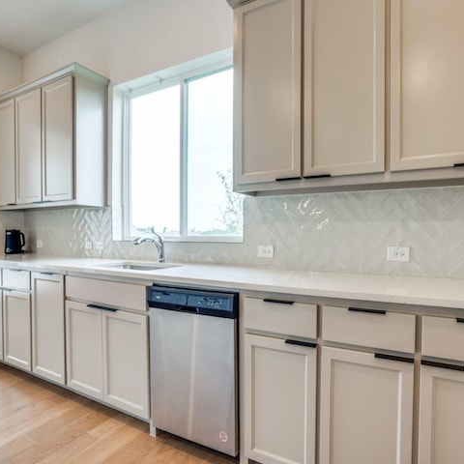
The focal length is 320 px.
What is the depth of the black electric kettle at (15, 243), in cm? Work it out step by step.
Endpoints: (14, 228), (14, 254)
Real size ~ 27.4 cm
Size in pixels = 254 - 228 = 26 px
Distance from the camera = focal length * real size / size in pixels = 320 * 27.4 / 26 = 337.2 cm
